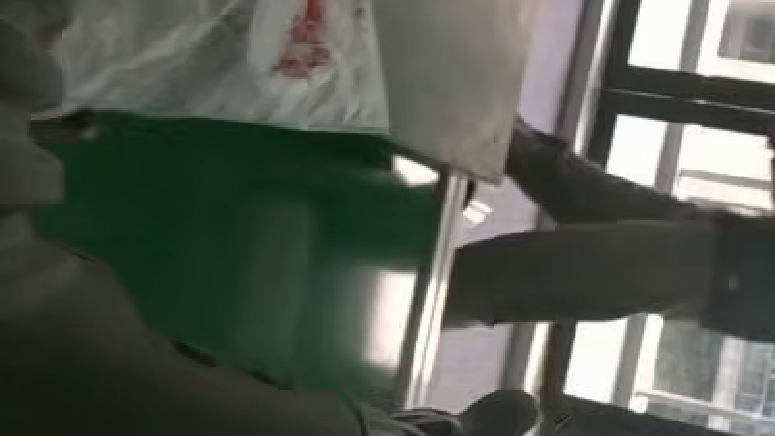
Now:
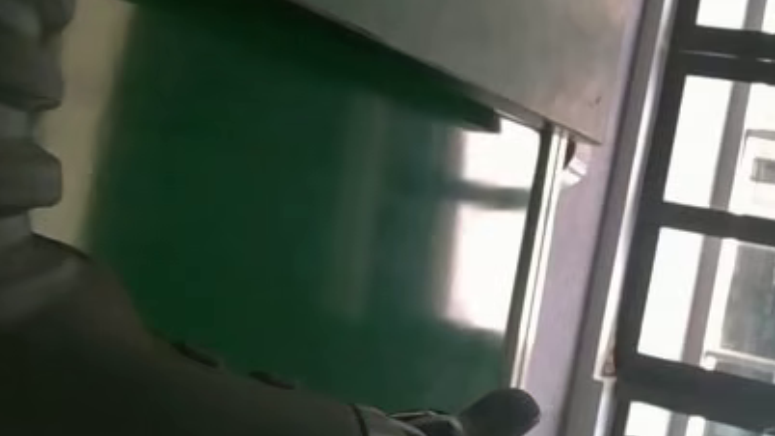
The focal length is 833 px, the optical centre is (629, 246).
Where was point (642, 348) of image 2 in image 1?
[569, 389]
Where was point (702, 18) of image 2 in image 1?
[635, 58]
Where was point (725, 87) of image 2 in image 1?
[660, 128]
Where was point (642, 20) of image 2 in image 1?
[574, 58]
